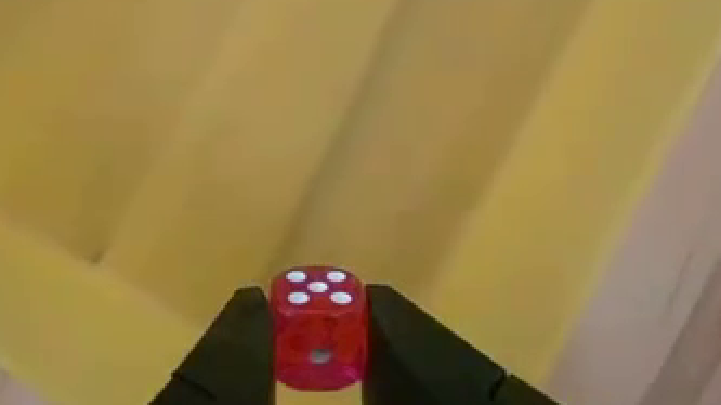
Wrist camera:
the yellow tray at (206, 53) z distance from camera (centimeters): 17.5
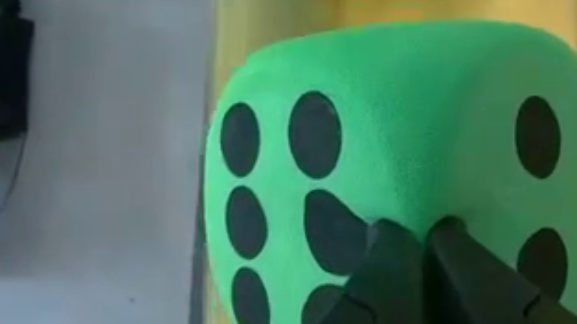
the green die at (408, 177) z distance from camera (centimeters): 10.0
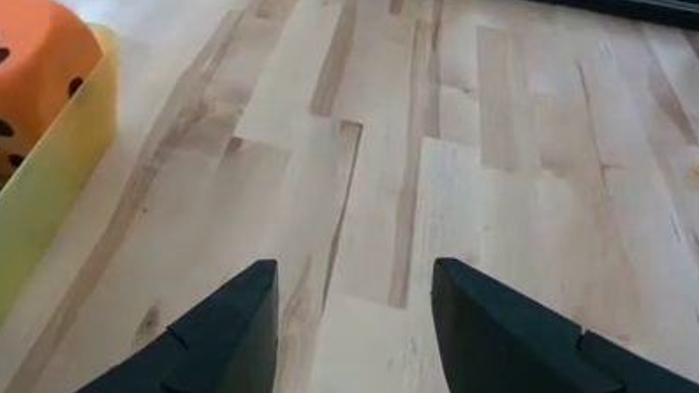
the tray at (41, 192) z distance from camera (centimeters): 28.2
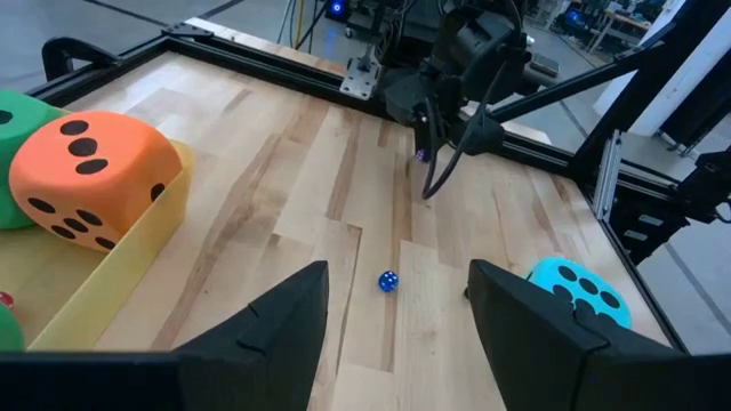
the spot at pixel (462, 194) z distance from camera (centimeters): 51.5
